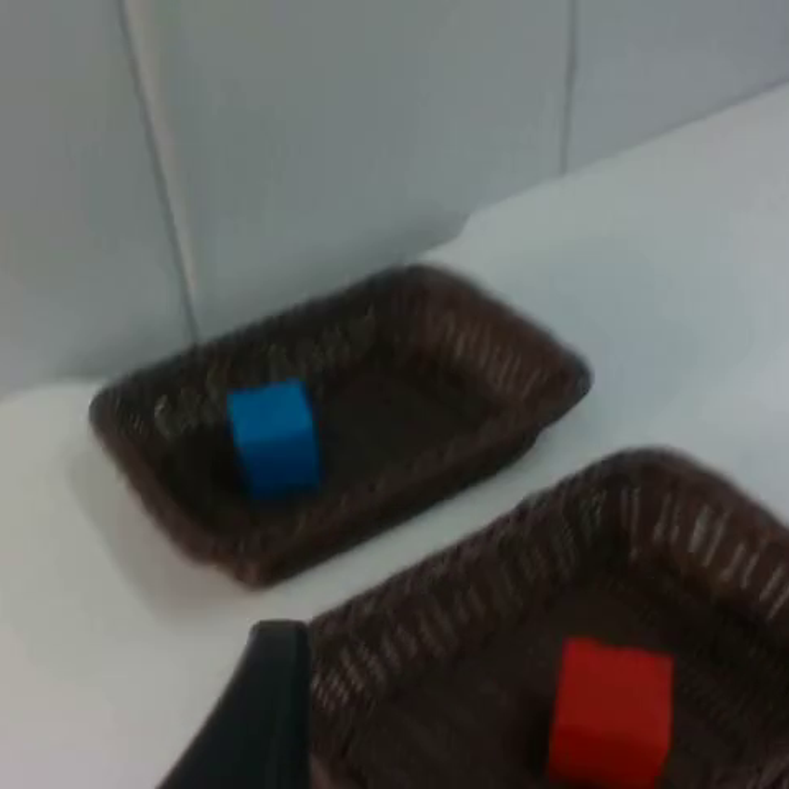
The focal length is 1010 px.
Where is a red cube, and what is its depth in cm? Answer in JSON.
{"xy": [613, 712], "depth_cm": 46.4}
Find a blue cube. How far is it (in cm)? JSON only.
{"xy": [273, 438], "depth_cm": 61.9}
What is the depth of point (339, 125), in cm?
80.7
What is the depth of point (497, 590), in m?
0.558
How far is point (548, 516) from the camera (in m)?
0.560
